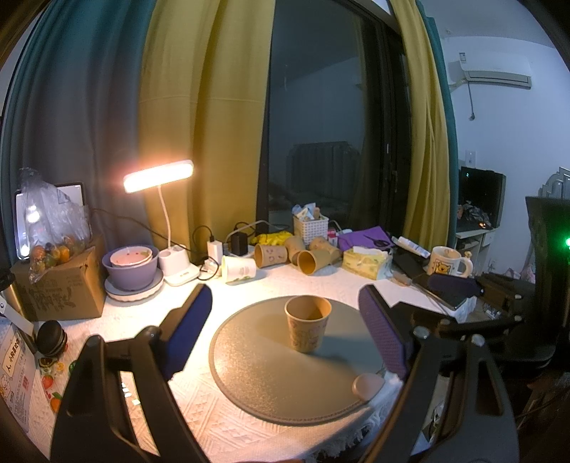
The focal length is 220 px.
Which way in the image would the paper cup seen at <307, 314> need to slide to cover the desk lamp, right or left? left
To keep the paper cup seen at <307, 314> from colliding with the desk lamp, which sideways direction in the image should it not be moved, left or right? left
